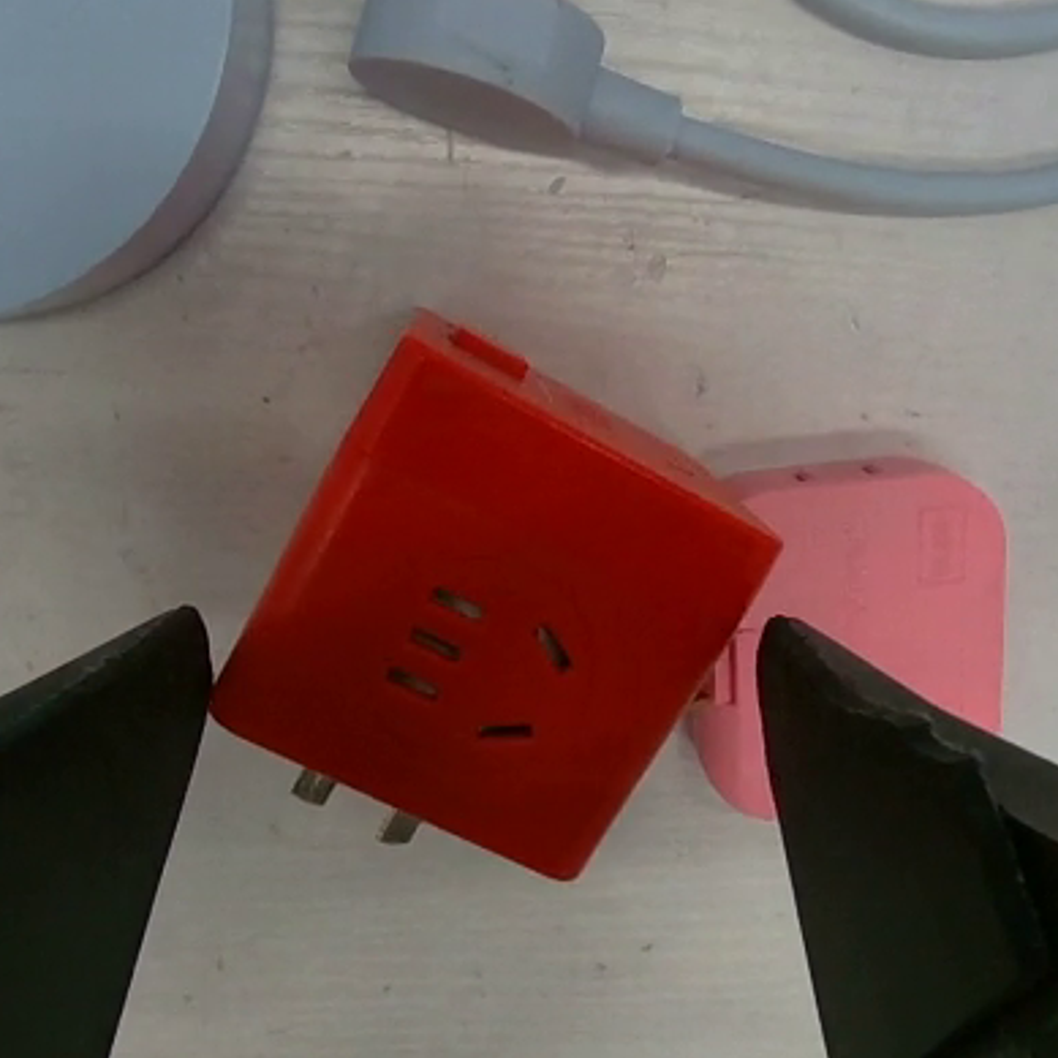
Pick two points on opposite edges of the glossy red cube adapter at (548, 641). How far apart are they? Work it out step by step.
Real span ≈ 5.7 cm
Edges: (309, 507), (677, 714)
Span in pixels = √((677 − 309)² + (714 − 507)²) = 422 px
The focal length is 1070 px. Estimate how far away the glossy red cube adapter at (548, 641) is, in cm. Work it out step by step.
Depth = focal length × real span / span in pixels = 1070 × 5.7 / 422 = 14.5 cm
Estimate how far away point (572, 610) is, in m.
0.142
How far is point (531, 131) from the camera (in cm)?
16.6
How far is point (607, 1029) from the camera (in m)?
0.230
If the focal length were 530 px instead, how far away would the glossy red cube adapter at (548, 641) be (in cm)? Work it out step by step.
Depth = focal length × real span / span in pixels = 530 × 5.7 / 422 = 7.2 cm
